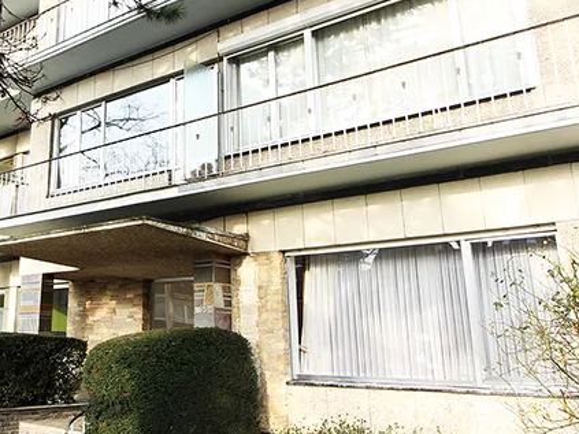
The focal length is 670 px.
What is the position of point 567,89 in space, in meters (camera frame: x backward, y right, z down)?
(-7.91, 2.91, -1.41)

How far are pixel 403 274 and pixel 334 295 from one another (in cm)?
98

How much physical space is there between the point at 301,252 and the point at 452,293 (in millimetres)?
2020

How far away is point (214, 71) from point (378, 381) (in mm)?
5421

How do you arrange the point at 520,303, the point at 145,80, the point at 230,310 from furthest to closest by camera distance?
the point at 145,80 > the point at 230,310 > the point at 520,303

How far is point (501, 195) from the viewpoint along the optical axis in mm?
8418

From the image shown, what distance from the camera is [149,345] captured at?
26.7 ft

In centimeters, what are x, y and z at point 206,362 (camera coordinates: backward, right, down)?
(-860, -108, 179)

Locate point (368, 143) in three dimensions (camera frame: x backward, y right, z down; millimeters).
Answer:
(-9208, 991, -997)

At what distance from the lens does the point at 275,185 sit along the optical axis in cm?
946

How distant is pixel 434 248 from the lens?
29.1 ft

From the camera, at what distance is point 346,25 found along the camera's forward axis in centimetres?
1002

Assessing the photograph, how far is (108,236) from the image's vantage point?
8919mm

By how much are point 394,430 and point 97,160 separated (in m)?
6.80

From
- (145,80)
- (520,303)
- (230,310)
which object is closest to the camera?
(520,303)

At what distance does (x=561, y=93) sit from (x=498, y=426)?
361 cm

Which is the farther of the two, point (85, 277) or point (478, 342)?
point (85, 277)

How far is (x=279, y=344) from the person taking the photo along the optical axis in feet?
31.4

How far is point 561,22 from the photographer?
7.99 metres

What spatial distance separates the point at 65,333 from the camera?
44.6 ft

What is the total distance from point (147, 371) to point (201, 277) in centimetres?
214

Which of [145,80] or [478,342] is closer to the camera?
[478,342]

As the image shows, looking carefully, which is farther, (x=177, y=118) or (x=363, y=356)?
(x=177, y=118)
